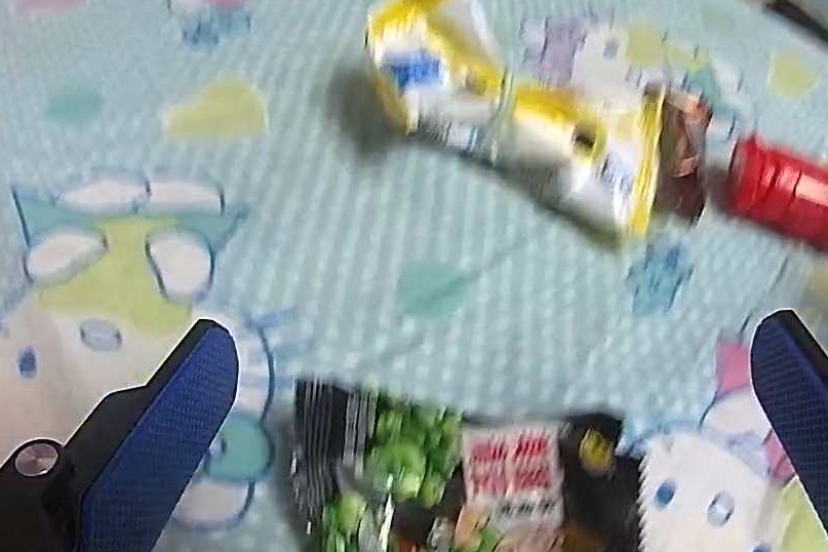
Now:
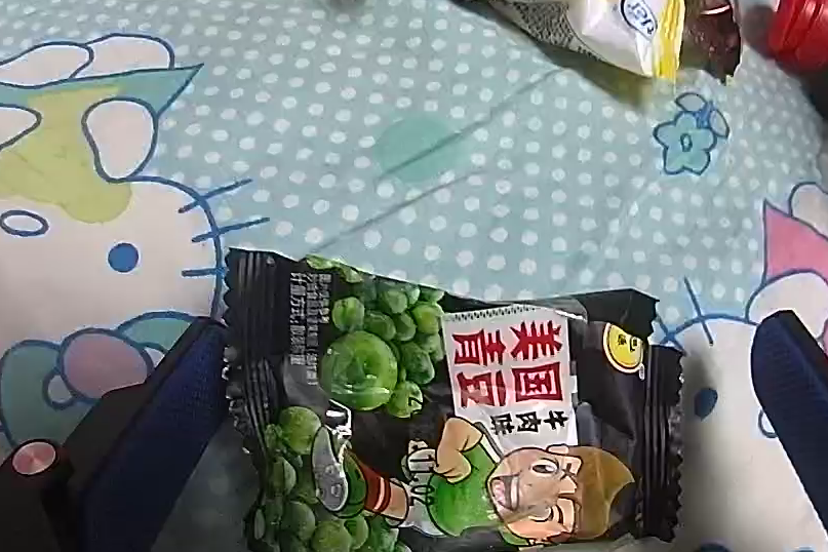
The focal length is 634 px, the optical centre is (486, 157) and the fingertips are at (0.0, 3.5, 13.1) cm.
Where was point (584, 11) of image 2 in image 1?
[570, 176]
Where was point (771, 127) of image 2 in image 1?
[728, 266]
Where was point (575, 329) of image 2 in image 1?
[561, 437]
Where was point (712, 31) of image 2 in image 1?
[680, 186]
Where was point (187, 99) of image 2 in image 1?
[238, 238]
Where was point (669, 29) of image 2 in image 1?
[642, 190]
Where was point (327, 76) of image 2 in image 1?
[357, 224]
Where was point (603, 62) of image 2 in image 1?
[585, 218]
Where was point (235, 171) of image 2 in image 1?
[284, 304]
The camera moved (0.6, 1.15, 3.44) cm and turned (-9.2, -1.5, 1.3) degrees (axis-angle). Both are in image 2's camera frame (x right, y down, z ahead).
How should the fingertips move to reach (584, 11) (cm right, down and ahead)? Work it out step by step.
In image 1: (570, 176)
Lens distortion: small
Corrected for the turn = (570, 176) rotated by (9.2, 1.5, -1.3) degrees = (587, 71)
Shift in y = 71 - 11 = 60 px
Pixels from centre = 71 - 157 = -86 px
Depth = (focal length * move down - pixels from centre * move ahead) / shift = (634 * 1.15 - (-86) * 3.44) / 60 = (729.1 - (-295.84)) / 60 = 1024.94 / 60 = 17.1 cm
Right of the camera = (x - centre x) * depth / focal length = (584 - 486) * 17.1 / 634 = 2.6 cm
Down from the camera = (y - centre y) * depth / focal length = (11 - 157) * 17.1 / 634 = -3.9 cm
Offset = (right, down, depth) - fingertips = (2.6, -3.9, 17.1) - (0.0, 3.5, 13.1) = (2.6, -7.4, 4.0) cm
Between the fingers? no
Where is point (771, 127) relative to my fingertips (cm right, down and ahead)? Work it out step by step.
In image 1: (728, 266)
Lens distortion: too large to triangulate
Depth by eye: about 17.5 cm
Right of the camera: about 8.5 cm
Down from the camera: about -0.9 cm
Offset = (right, down, depth) - fingertips = (8.5, -0.9, 17.5) - (0.0, 3.5, 13.1) = (8.5, -4.4, 4.4) cm
Between the fingers? no
